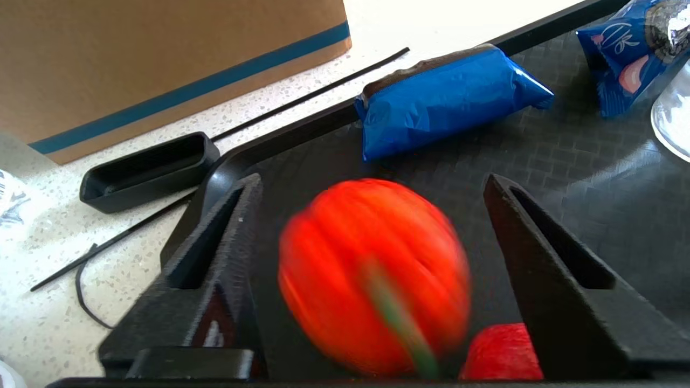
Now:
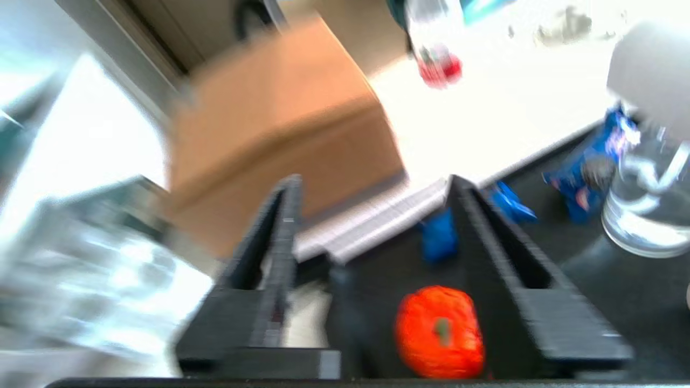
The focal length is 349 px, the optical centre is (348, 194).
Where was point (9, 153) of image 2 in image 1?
out of view
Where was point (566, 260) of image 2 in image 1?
[592, 174]
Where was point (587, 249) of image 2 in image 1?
[625, 161]
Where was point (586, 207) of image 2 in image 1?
[635, 90]
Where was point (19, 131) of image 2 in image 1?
out of view
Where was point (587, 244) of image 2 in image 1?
[626, 153]
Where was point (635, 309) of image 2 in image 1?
out of view
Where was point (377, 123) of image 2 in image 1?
out of view
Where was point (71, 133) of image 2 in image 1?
out of view
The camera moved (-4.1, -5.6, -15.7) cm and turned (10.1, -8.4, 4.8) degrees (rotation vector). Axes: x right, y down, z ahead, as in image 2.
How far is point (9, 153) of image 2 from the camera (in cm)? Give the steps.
In image 1: out of view, so can't triangulate
Depth by eye ≈ 101.4 cm
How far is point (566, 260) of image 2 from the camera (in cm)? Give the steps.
In image 1: (592, 174)
Lens distortion: small
Without the rotation = (592, 174) rotated by (-10.1, 8.4, -4.8) degrees = (677, 212)
Shift in x = 677 - 566 = 111 px
Pixels from centre = 677 - 348 = 329 px
Depth = (focal length · move right - pixels from centre · move ahead) / shift = (349 · (-4.1) - 329 · (-15.7)) / 111 = (-1430.9 - (-5165.3)) / 111 = 3734.4 / 111 = 33.6 cm
